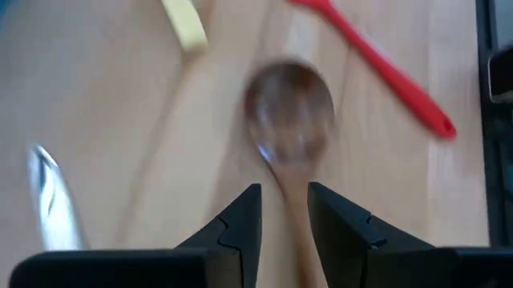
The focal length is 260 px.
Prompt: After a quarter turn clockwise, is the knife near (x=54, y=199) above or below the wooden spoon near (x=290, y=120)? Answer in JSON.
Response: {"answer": "above"}

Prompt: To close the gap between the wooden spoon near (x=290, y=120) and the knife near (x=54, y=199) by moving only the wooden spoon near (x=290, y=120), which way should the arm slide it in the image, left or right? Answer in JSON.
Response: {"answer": "left"}

